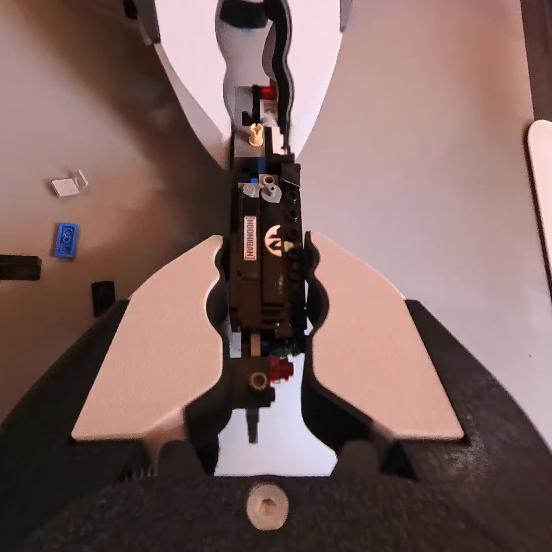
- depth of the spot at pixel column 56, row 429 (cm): 6.3
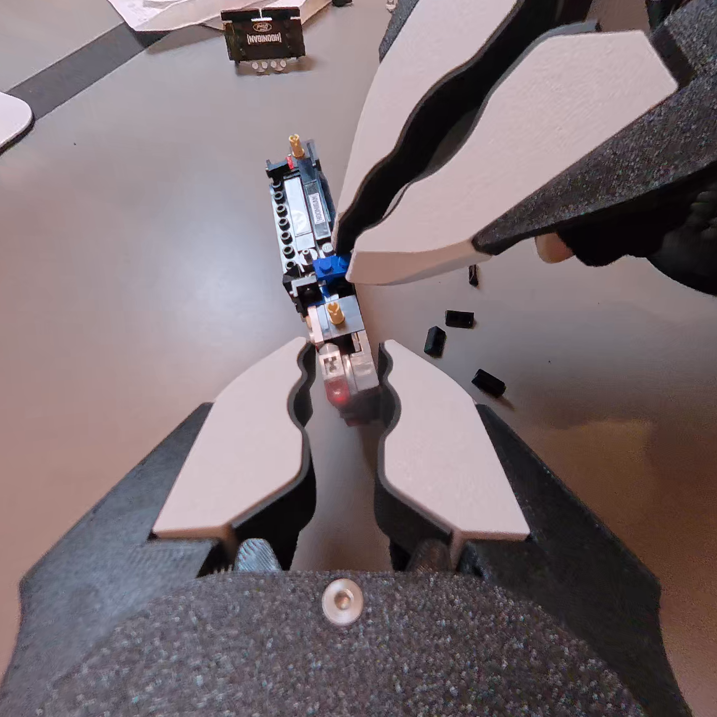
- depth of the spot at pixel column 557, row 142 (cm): 7.1
